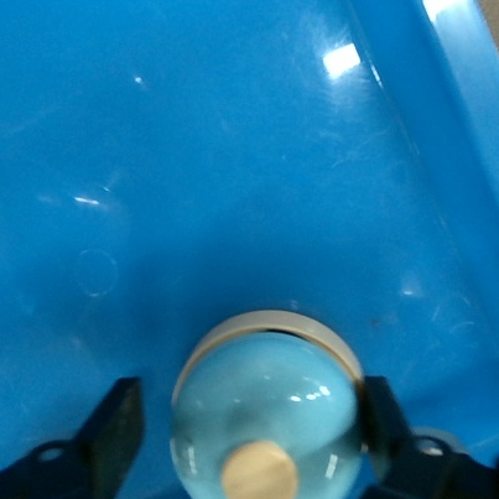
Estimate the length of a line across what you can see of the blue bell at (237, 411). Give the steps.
Real size ≈ 5.4 cm
Edges: (172, 411), (359, 411)
Size in the image = 359 - 172 = 187 px
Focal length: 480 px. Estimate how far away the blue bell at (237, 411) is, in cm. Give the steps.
Depth = focal length × real size / size in the image = 480 × 5.4 / 187 = 13.9 cm
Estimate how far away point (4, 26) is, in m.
0.16
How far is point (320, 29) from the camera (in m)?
0.15
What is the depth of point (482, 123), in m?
0.12
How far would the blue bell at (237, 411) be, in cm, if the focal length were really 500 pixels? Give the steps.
Depth = focal length × real size / size in the image = 500 × 5.4 / 187 = 14.4 cm
